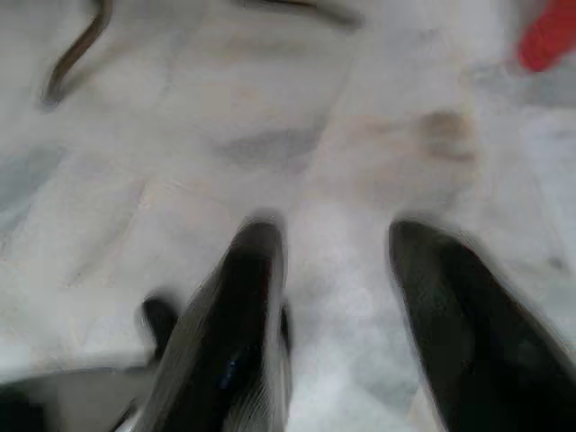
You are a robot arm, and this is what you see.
How far into the scene is the spot at (124,224), counting from the camera? Maybe 68.1 cm.
Tell me how far into the scene the spot at (112,259) sits, measured from the camera. Depth: 67.1 cm.
Of the spot at (328,245) and the spot at (450,25), which is a longer way from the camera? The spot at (450,25), I'd say.
Is the spot at (361,214) nearer to the camera than the spot at (98,127), or the other way round? The spot at (361,214) is nearer the lens.
How far is the spot at (277,156) from where the picture was taken? Depth: 68.4 cm.
